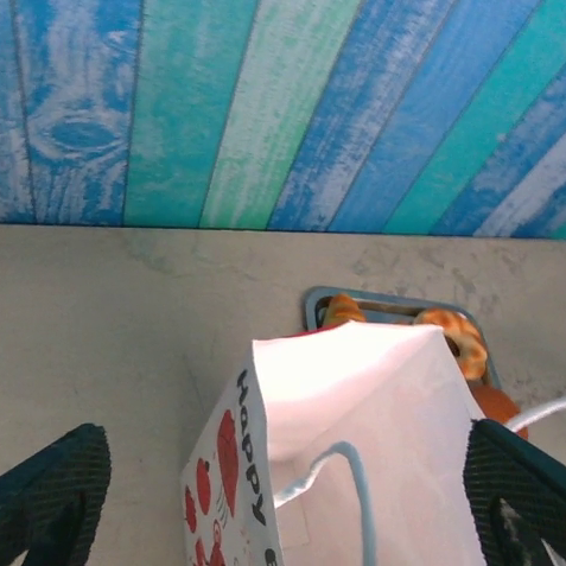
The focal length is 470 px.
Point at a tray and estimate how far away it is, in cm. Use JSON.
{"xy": [390, 309], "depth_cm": 61.4}
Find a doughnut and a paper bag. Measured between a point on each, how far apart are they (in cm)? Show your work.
Doughnut: at (462, 335), depth ≈ 59.8 cm
Paper bag: at (380, 388), depth ≈ 28.9 cm
Gap in the image plane ≈ 17.1 cm
Depth gap = 59.8 − 28.9 = 30.9 cm
Distance = √(gap in the image plane² + depth gap²) = √(17.1² + 30.9²) = 35.3 cm
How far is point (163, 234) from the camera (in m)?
0.561
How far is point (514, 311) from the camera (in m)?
0.698
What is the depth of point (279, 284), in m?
0.578
